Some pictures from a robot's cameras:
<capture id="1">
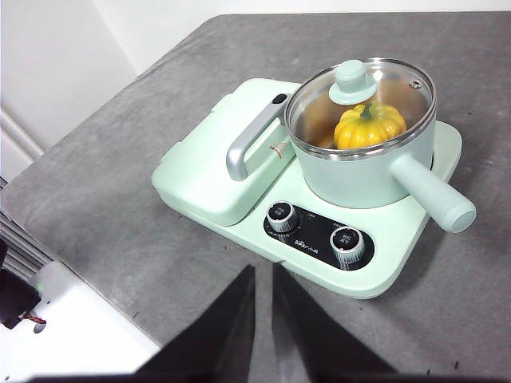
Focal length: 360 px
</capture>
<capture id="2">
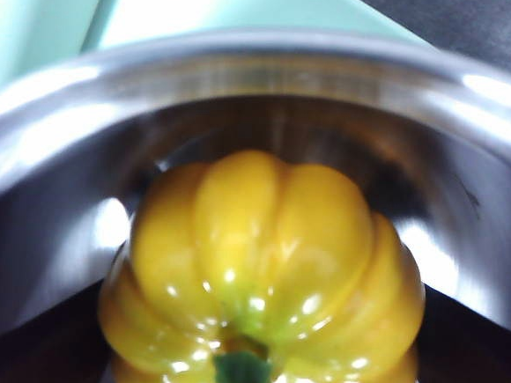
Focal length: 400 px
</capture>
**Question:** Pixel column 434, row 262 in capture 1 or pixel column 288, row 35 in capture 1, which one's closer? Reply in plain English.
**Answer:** The nearer to the camera, of pixel column 288, row 35 in capture 1 and pixel column 434, row 262 in capture 1, is pixel column 434, row 262 in capture 1.

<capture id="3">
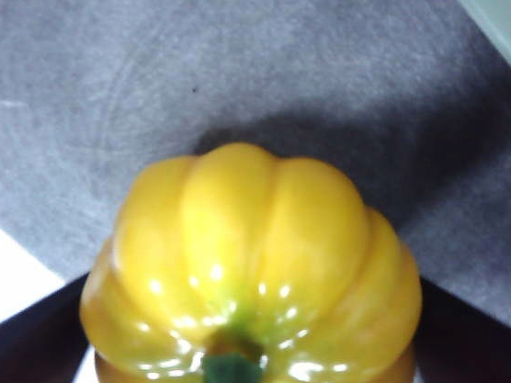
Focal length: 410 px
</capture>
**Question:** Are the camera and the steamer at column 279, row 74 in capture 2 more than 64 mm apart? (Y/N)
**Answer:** Y

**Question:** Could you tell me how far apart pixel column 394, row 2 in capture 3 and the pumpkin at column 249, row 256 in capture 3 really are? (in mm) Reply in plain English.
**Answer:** Pixel column 394, row 2 in capture 3 and the pumpkin at column 249, row 256 in capture 3 are 72 mm apart.

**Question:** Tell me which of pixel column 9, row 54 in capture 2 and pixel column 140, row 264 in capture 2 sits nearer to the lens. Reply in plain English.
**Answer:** When pixel column 9, row 54 in capture 2 and pixel column 140, row 264 in capture 2 are compared by distance to the camera, the closer is pixel column 140, row 264 in capture 2.

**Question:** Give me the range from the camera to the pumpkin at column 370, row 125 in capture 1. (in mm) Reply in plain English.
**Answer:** As far as I can tell, the pumpkin at column 370, row 125 in capture 1 is 410 mm from the camera.

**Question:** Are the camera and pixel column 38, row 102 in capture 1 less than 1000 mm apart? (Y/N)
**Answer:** N

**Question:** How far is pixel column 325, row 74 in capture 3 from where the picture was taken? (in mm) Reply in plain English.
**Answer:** Pixel column 325, row 74 in capture 3 lies at roughly 109 mm from the camera.

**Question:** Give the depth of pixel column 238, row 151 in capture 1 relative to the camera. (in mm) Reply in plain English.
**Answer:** From where the picture was taken, pixel column 238, row 151 in capture 1 is about 429 mm away.

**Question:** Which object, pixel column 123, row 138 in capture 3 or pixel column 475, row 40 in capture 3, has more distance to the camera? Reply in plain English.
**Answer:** Given pixel column 123, row 138 in capture 3 and pixel column 475, row 40 in capture 3, the farther one from the lens is pixel column 123, row 138 in capture 3.

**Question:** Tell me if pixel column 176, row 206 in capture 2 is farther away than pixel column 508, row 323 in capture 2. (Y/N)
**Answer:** N

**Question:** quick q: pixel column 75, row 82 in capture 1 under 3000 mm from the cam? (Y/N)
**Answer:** Y

